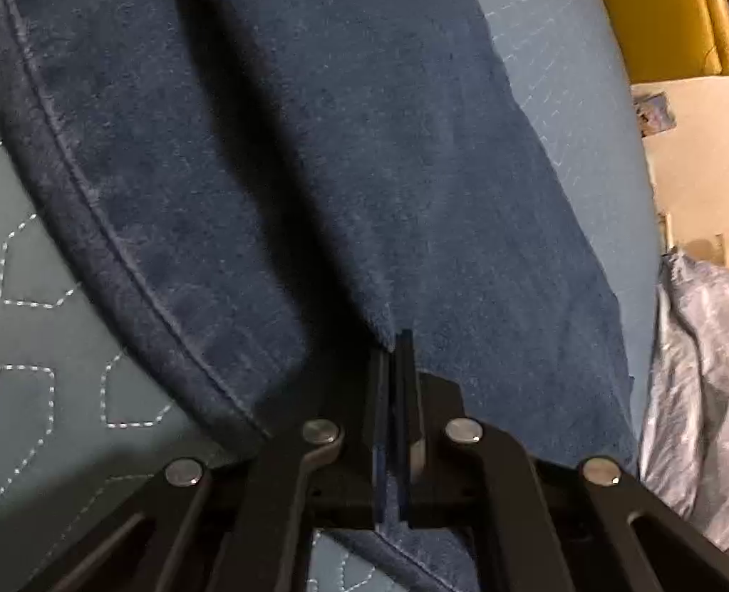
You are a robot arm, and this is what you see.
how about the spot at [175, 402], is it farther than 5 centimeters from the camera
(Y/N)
Y.

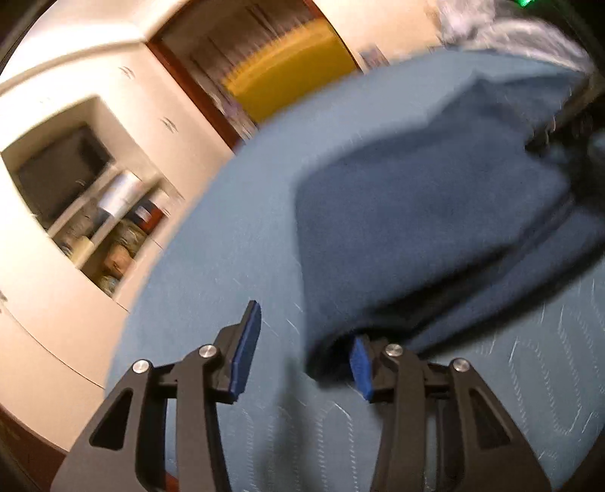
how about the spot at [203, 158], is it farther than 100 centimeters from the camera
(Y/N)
Y.

